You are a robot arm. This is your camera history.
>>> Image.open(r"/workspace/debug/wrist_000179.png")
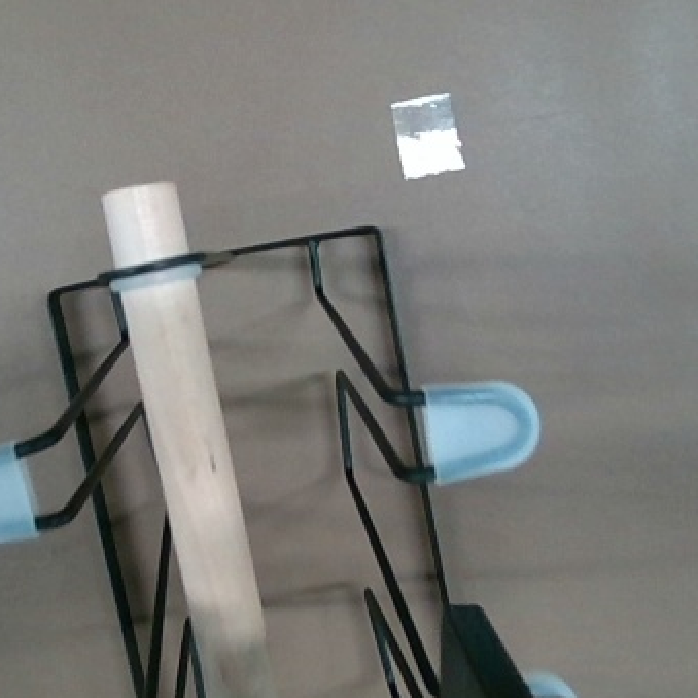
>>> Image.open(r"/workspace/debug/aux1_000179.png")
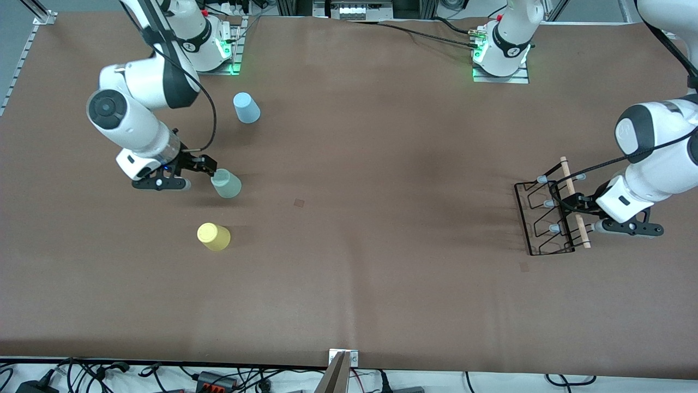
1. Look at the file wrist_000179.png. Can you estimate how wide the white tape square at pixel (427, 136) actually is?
Approx. 2.4 centimetres
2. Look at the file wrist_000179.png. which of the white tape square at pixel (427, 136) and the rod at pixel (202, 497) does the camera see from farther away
The white tape square
